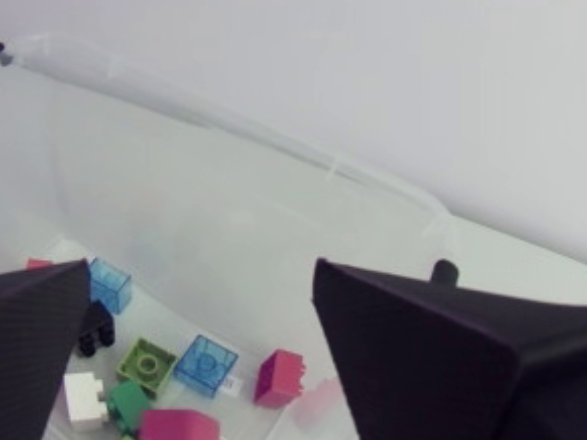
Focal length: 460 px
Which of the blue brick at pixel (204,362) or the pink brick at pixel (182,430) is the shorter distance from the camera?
The pink brick
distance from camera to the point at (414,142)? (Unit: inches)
18.4 inches
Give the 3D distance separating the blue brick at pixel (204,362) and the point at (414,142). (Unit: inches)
12.1 inches
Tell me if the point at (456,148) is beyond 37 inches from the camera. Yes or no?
No
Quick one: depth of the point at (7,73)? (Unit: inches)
9.1 inches
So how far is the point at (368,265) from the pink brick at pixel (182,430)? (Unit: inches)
5.4 inches
